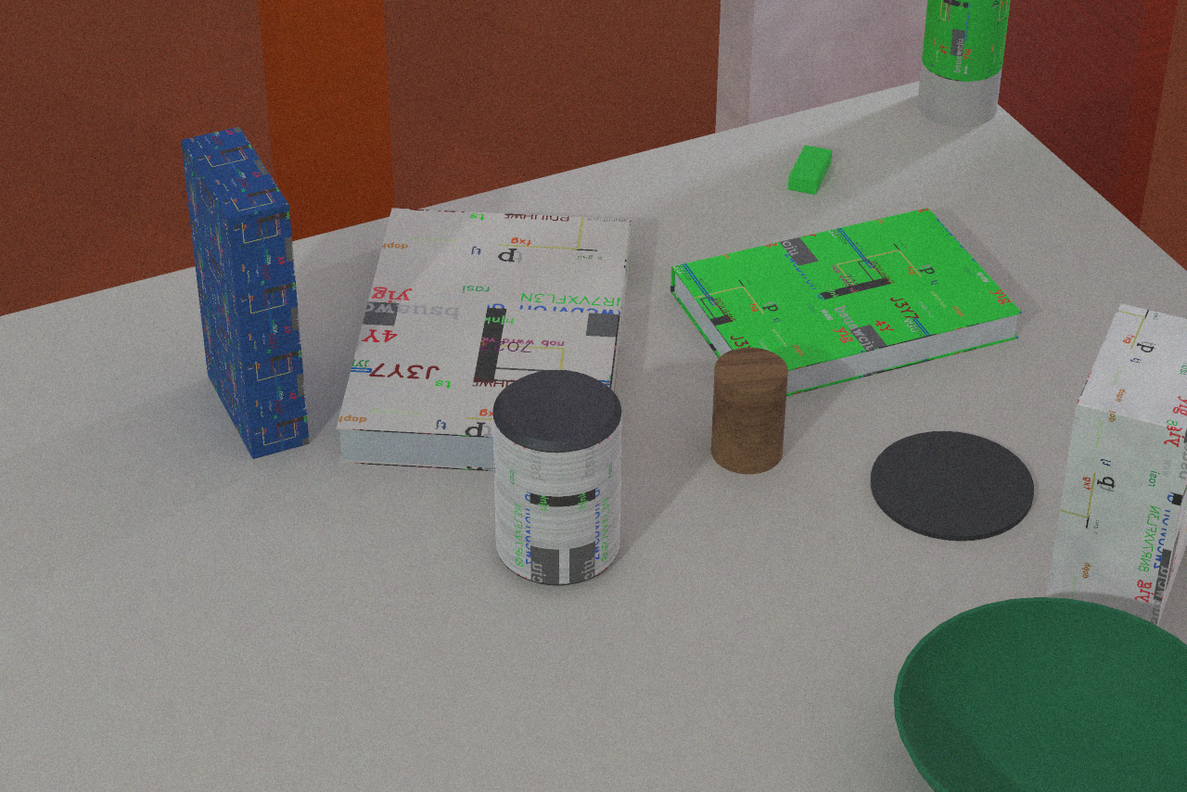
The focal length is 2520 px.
Depth reading at the cylinder at pixel (748, 410)? Answer in metres.
Estimated at 1.53 meters.

Depth reading at the box at pixel (247, 290)? Answer in metres.
Estimated at 1.50 meters.

Depth reading at the surface at (1134, 432)? Answer in metres.
Estimated at 1.38 meters.

Depth reading at the surface at (128, 710)? Answer in metres.
Estimated at 1.40 meters.

Depth reading at the book at pixel (848, 300)? Answer in metres.
Estimated at 1.67 meters.

